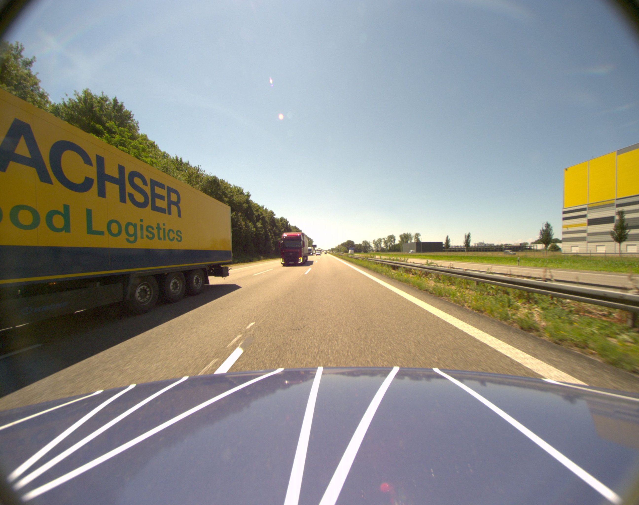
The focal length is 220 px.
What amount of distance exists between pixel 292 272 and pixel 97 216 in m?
13.6

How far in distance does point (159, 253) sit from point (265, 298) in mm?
3554

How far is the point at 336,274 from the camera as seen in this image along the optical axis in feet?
50.8

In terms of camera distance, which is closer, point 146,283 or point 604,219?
point 146,283

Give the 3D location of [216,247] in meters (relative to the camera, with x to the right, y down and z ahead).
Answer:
(-4.61, -0.35, 9.94)

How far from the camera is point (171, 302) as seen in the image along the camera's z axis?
6.99 meters

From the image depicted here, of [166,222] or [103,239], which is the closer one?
[103,239]

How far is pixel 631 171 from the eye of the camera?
187 ft

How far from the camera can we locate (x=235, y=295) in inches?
355

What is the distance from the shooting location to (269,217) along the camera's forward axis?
6919 centimetres

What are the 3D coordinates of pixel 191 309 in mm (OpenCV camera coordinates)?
(-3965, 1671, 6894)

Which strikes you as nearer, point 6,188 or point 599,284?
point 6,188

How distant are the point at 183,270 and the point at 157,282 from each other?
3.17 ft

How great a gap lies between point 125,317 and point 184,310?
1.39m

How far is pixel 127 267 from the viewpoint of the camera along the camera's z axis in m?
5.33

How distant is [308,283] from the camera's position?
1155cm

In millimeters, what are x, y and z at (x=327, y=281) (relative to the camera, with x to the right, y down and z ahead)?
(382, 1448, 12106)

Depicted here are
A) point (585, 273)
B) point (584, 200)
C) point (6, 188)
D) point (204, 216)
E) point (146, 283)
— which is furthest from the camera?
point (584, 200)

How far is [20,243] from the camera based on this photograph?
3439mm

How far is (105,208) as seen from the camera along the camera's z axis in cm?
481

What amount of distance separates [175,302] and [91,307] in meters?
2.76

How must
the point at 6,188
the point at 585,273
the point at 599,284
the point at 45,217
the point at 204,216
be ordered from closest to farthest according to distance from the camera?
1. the point at 6,188
2. the point at 45,217
3. the point at 204,216
4. the point at 599,284
5. the point at 585,273

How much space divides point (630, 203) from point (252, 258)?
9407cm
